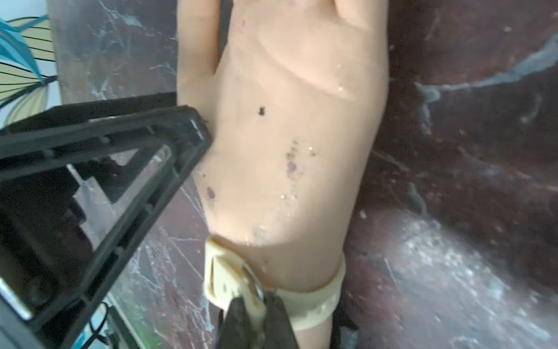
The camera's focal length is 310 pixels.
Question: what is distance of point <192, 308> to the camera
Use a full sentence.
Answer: Measured from the camera, point <192, 308> is 269 mm away.

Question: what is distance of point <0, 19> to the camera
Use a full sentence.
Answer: Measured from the camera, point <0, 19> is 413 mm away.

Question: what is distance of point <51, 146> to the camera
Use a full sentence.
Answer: Measured from the camera, point <51, 146> is 86 mm away.

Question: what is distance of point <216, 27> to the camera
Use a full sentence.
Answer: Measured from the camera, point <216, 27> is 121 mm away.

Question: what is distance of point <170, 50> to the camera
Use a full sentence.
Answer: Measured from the camera, point <170, 50> is 200 mm away.

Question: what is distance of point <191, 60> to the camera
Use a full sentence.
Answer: Measured from the camera, point <191, 60> is 120 mm away.

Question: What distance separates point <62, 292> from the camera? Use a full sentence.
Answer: The distance between the camera and point <62, 292> comes out to 95 mm.

